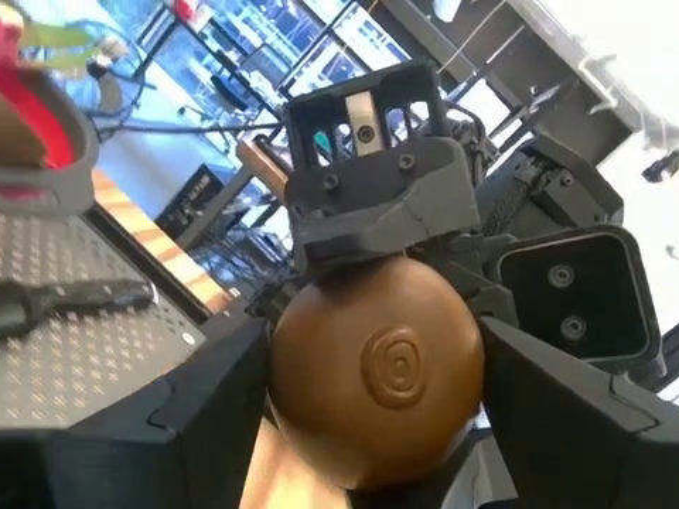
Query: Between the surface at x=279, y=24 and the surface at x=292, y=112, which is nearer the lens?
Result: The surface at x=292, y=112
Query: distance from camera to the surface at x=299, y=142?
Result: 17 centimeters
Query: In terms of distance to the camera, which is greater: the surface at x=668, y=208 or the surface at x=678, y=77?
Result: The surface at x=668, y=208
Query: Is the surface at x=613, y=77 or the surface at x=642, y=275 the nearer one?
Result: The surface at x=642, y=275
